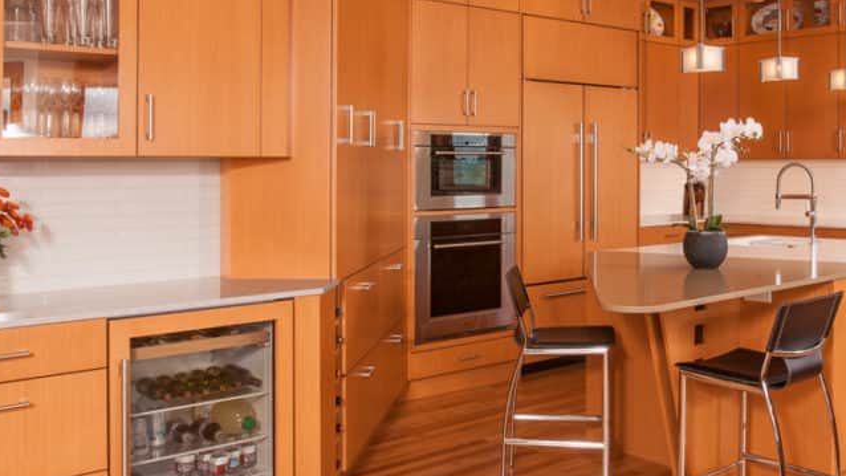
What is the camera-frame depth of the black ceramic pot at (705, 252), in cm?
358.2
